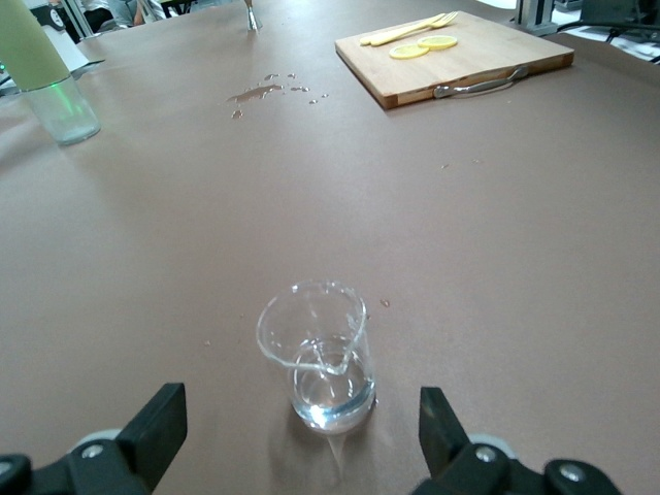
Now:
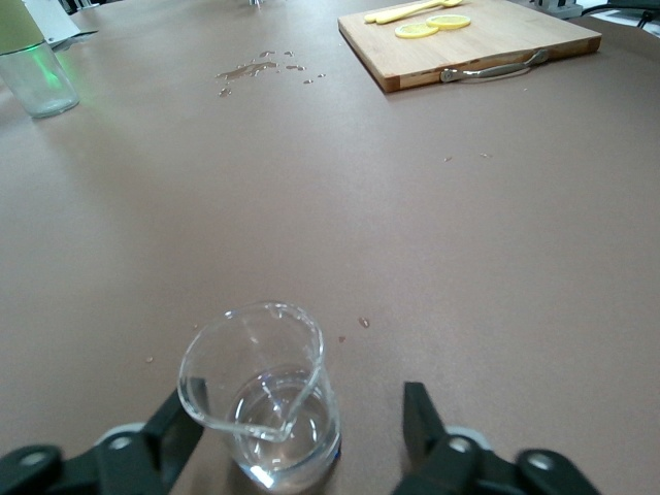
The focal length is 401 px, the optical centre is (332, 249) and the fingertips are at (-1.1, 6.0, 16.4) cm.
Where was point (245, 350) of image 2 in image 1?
[303, 318]
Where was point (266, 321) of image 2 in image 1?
[318, 296]
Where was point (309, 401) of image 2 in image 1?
[348, 362]
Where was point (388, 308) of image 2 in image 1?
[404, 291]
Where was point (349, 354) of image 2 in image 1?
[374, 327]
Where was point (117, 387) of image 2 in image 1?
[183, 366]
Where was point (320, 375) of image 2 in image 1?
[363, 332]
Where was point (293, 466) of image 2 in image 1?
[339, 408]
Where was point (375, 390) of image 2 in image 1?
[399, 354]
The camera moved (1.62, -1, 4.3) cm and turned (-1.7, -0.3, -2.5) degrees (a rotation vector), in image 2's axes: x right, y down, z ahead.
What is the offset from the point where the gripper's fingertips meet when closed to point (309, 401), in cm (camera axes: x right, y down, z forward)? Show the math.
Match in image 1: (348, 362)
Lens distortion: small
Corrected for the turn = (348, 362) rotated by (1.7, 0.3, 2.5) degrees = (345, 350)
Shift in y = 350 - 401 = -51 px
Pixels from centre = 350 - 249 = 101 px
Depth = (focal length × move down - pixels from centre × move ahead) / shift = (401 × (-1) - 101 × 4.3) / (-51) = (-401 - 434.3) / (-51) = -835.3 / (-51) = 16.4 cm
Right of the camera = (x - centre x) × depth / focal length = (309 - 332) × 16.4 / 401 = -0.9 cm
Down from the camera = (y - centre y) × depth / focal length = (401 - 249) × 16.4 / 401 = 6.2 cm
Offset = (right, down, depth) - fingertips = (-0.9, 6.2, 16.4) - (-1.1, 6.0, 16.4) = (0.2, 0.2, 0.0) cm
Between the fingers? yes
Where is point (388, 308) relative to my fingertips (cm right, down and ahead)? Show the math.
Match in image 1: (404, 291)
Lens distortion: small
Corrected for the turn = (404, 291) rotated by (1.7, 0.3, 2.5) degrees = (404, 282)
Shift in y = 282 - 308 = -26 px
Pixels from centre = 282 - 249 = 33 px
Depth = (focal length × move down - pixels from centre × move ahead) / shift = (401 × (-1) - 33 × 4.3) / (-26) = (-401 - 141.9) / (-26) = -542.9 / (-26) = 20.9 cm
Right of the camera = (x - centre x) × depth / focal length = (388 - 332) × 20.9 / 401 = 2.9 cm
Down from the camera = (y - centre y) × depth / focal length = (308 - 249) × 20.9 / 401 = 3.1 cm
Offset = (right, down, depth) - fingertips = (2.9, 3.1, 20.9) - (-1.1, 6.0, 16.4) = (4.0, -2.9, 4.5) cm
Between the fingers? no
